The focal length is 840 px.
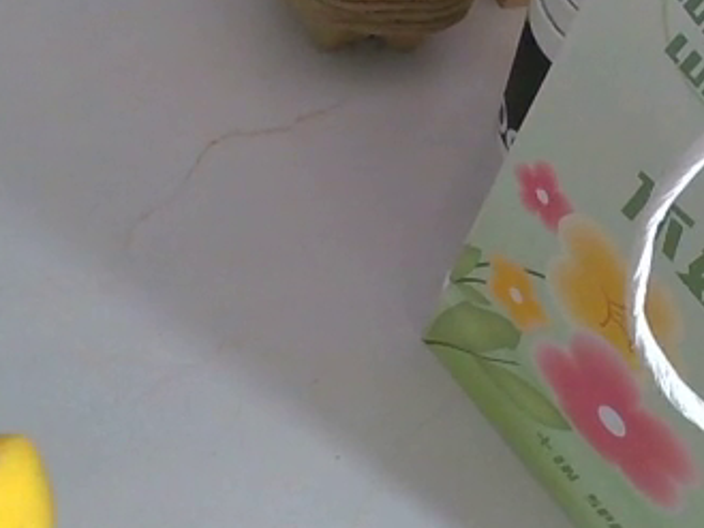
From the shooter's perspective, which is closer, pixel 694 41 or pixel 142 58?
pixel 694 41

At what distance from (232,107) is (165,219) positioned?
70 millimetres

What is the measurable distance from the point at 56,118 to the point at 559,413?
0.877 ft

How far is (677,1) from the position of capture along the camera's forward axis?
0.531 ft

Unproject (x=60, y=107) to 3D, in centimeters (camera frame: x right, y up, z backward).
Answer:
(-13.7, 7.5, -41.1)

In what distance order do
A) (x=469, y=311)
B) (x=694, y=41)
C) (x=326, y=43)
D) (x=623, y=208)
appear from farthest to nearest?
(x=326, y=43) → (x=469, y=311) → (x=623, y=208) → (x=694, y=41)

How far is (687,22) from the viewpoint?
162mm

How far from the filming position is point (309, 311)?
0.38 meters

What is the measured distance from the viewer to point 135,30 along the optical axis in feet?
1.44

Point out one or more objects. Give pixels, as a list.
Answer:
- white cord handle (643, 272)

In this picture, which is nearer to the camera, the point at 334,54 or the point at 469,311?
the point at 469,311

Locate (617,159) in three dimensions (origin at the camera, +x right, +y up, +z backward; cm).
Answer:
(6.7, 2.6, -20.4)

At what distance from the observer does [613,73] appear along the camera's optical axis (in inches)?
7.48

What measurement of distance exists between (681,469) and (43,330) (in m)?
0.25

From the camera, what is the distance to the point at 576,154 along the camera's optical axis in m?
0.22

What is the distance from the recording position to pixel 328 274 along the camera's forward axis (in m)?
0.39

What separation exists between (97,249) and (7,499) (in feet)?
0.97

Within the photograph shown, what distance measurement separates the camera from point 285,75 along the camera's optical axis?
0.44 m
